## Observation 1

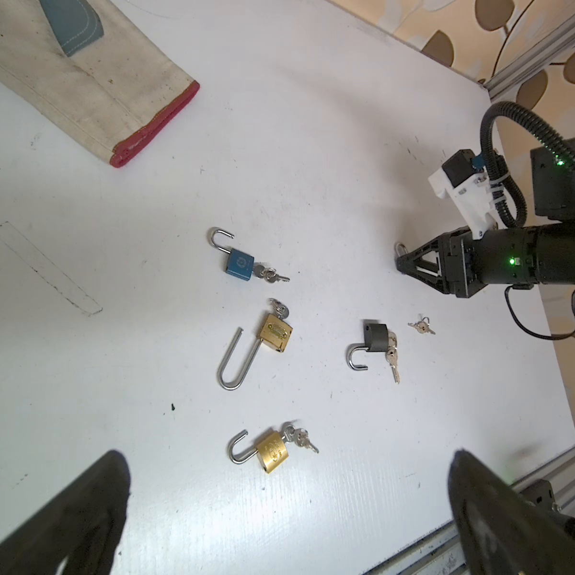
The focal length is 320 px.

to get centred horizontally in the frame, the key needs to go left.
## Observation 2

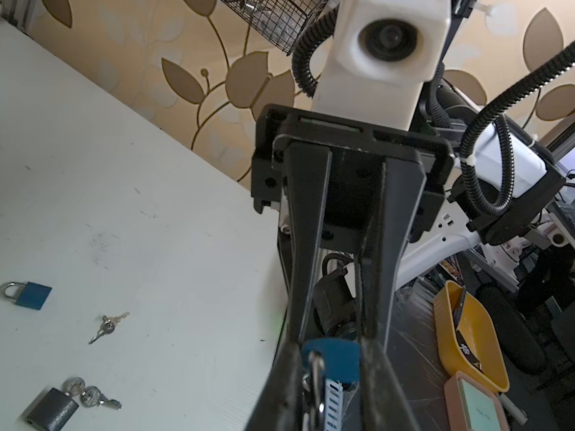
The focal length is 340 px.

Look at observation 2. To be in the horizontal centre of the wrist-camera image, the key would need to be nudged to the right.
